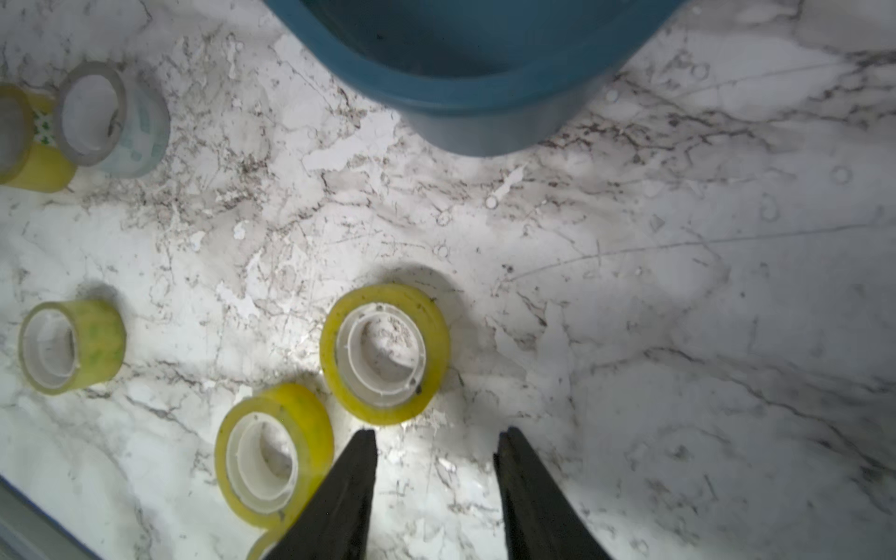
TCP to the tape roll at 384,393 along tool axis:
2.8 cm
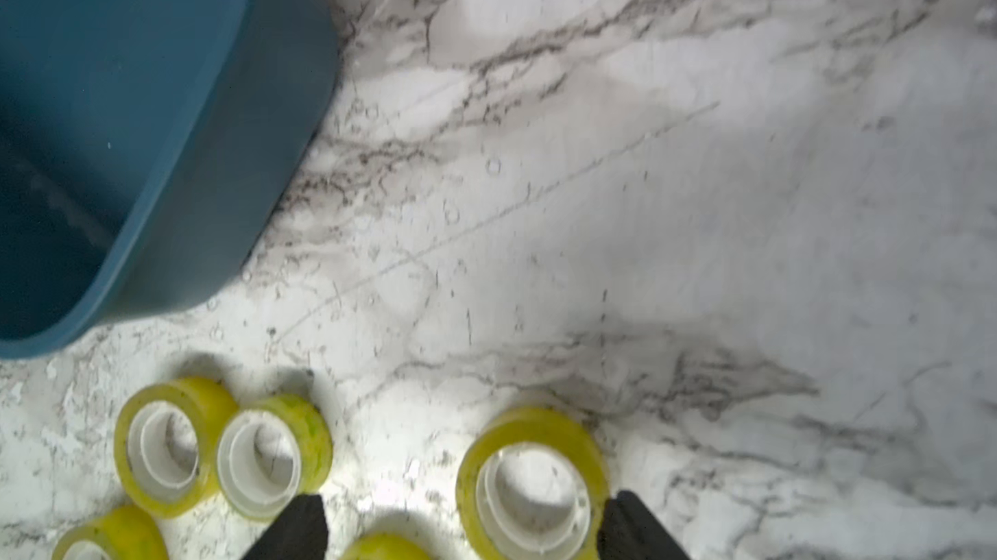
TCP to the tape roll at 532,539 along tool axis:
4.0 cm
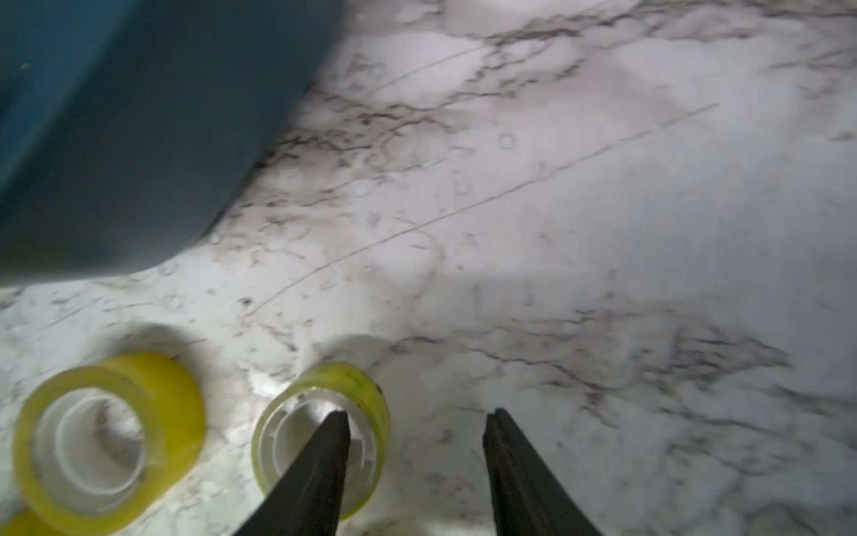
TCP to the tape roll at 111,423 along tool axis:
1.0 cm
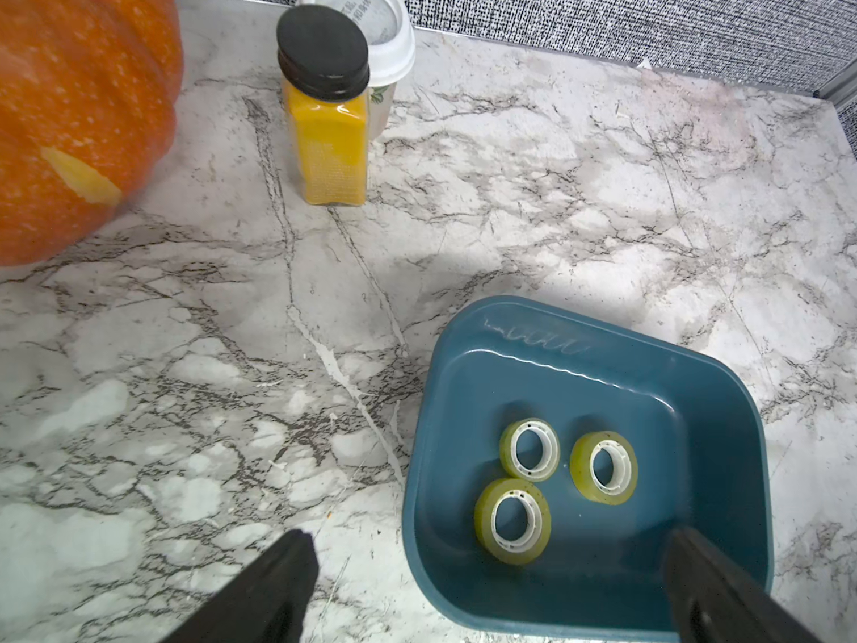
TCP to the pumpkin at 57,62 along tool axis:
10.5 cm
